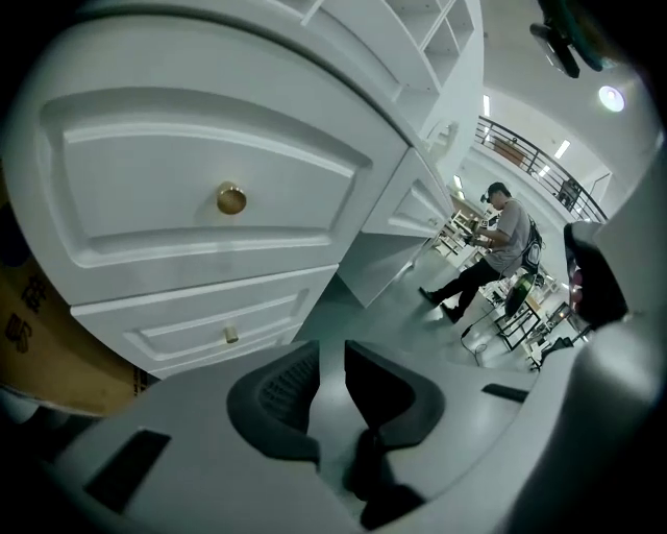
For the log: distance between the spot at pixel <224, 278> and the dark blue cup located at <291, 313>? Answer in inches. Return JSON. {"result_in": null}
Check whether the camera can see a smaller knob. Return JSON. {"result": true}
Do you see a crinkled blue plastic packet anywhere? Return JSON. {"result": false}
